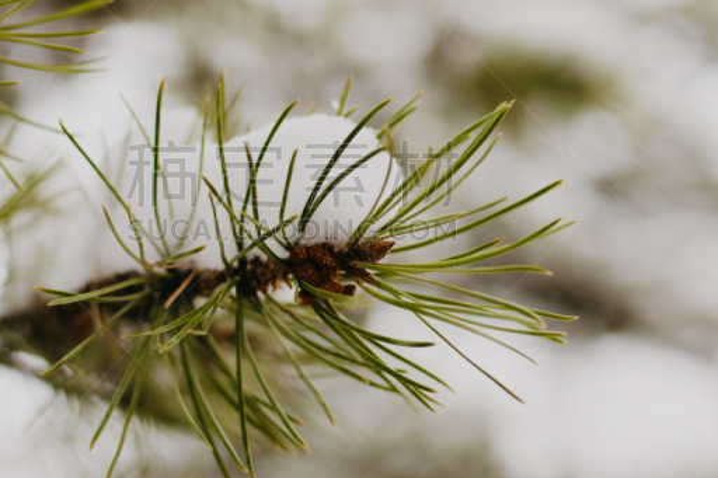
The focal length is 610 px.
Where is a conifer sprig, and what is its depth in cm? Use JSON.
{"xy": [323, 320], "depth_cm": 12.6}
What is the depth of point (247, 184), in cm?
12.7
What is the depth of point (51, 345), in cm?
17.7
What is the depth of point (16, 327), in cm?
17.5
